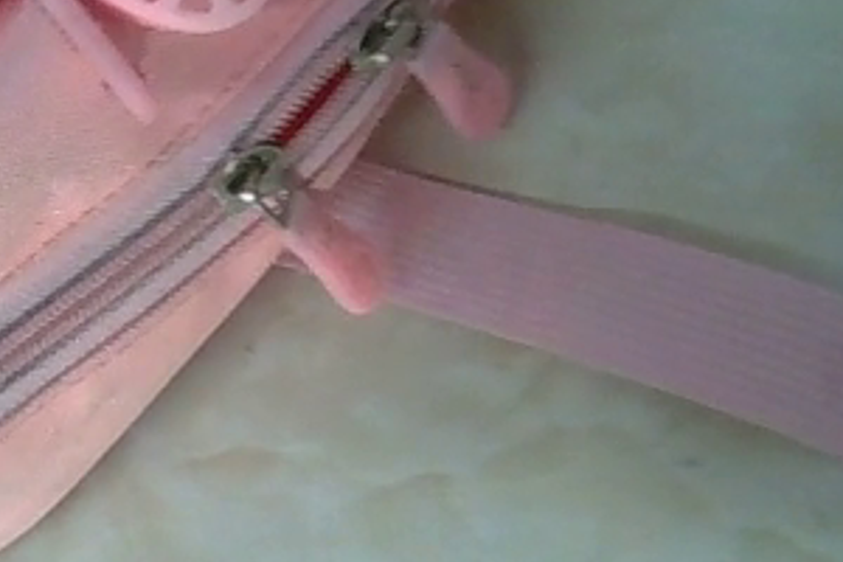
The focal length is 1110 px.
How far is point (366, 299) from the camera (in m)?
0.20
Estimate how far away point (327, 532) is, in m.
0.22
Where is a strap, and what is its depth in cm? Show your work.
Location: (658, 313)
Opposite edges: (629, 378), (674, 242)
Span in the image = √((674 - 629)² + (378 - 242)²) = 143 px
Actual span ≈ 2.6 cm
Depth = focal length · actual span / span in the image = 1110 · 2.6 / 143 = 20.2 cm
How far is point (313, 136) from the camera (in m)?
0.18
